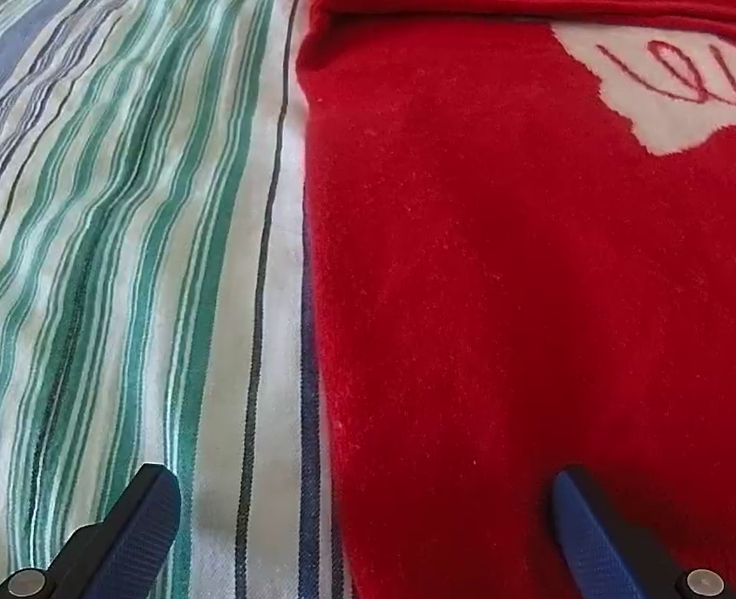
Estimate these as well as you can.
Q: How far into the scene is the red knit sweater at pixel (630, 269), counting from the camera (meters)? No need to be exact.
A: 0.14 meters
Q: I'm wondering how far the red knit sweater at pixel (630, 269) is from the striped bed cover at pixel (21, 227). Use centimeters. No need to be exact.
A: 22 centimeters
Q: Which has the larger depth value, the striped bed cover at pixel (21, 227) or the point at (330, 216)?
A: the striped bed cover at pixel (21, 227)
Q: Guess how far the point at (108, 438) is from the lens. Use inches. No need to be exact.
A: 5 inches
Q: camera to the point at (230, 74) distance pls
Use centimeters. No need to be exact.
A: 23 centimeters
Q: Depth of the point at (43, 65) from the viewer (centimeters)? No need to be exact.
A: 26 centimeters
